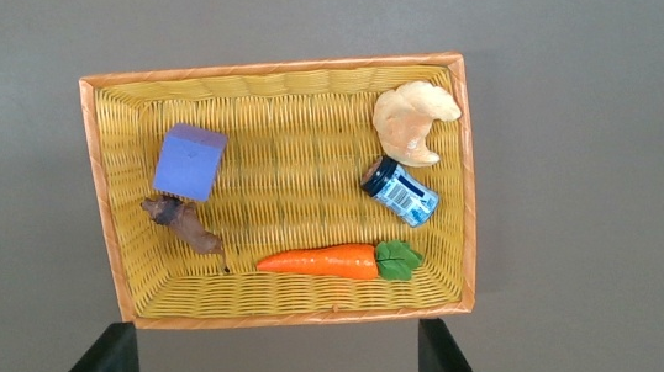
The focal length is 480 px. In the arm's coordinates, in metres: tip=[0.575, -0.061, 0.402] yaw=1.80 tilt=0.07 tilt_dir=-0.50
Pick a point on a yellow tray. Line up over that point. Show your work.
Yellow tray: pixel (112, 227)
Where the gripper would land: (313, 148)
Error right in the picture ~ -0.213 m
Error up in the picture ~ -0.074 m
Picture right, in the arm's axes = (cos(yaw), sin(yaw)) = (cos(1.80), sin(1.80)) = (-0.227, 0.974)
Picture up, in the arm's axes = (-sin(yaw), cos(yaw)) = (-0.974, -0.227)
Move = error right * picture right + error up * picture up = -0.213 * (-0.227, 0.974) + (-0.074) * (-0.974, -0.227) = (0.120, -0.191) m
Goal = tip + move = (0.575, -0.061) + (0.120, -0.191) = (0.695, -0.252) m
Distance to move = sqrt(0.120**2 + (-0.191)**2) = 0.226 m
Lined up before moving (within 0.02 m)? 0.226 >= 0.02, so no
